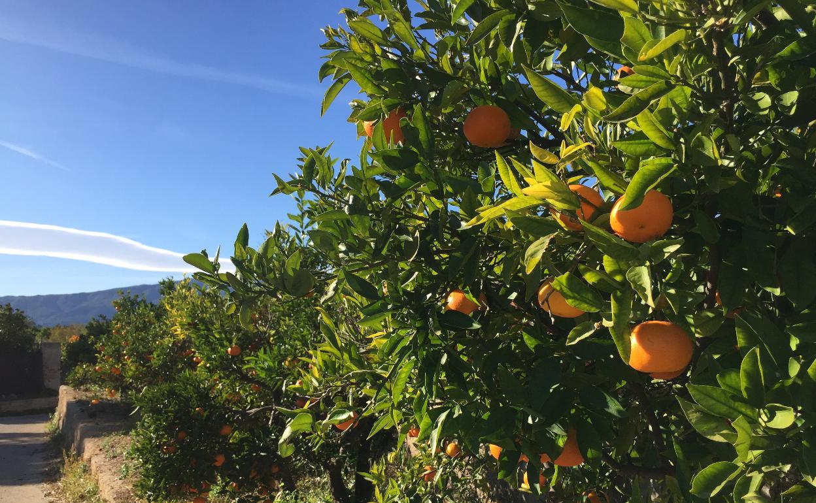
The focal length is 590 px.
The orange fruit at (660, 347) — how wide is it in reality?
About 7.4 centimetres.

